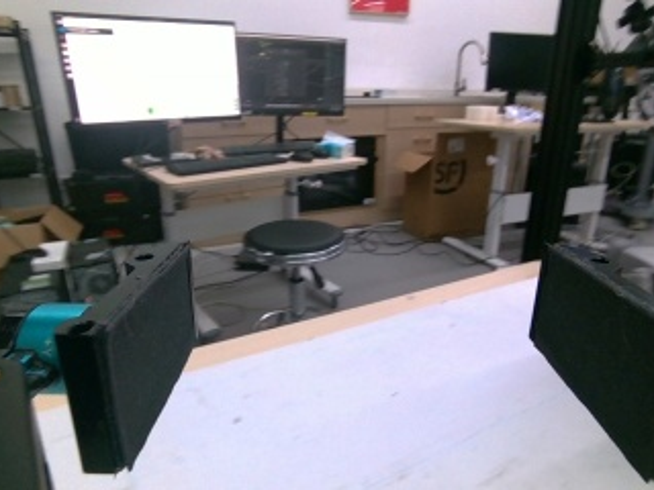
As far as I can tell, the point at (534,190) is 1.4 meters from the camera.
Checking the point at (548,160) against the point at (358,88), the farther from the camera turns out to be the point at (358,88).
The estimated depth of the point at (86,258) from the camera is 1.6 meters.
The camera depth at the point at (387,143) is 2.9 meters.
From the lens, the point at (115,182) is about 2.6 meters away.
The photo places the point at (64,235) at a depth of 2.2 meters.
